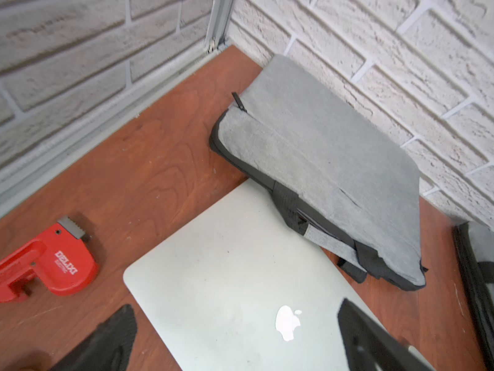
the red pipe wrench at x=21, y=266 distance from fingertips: 206 mm
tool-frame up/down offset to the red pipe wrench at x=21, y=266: down: 47 mm
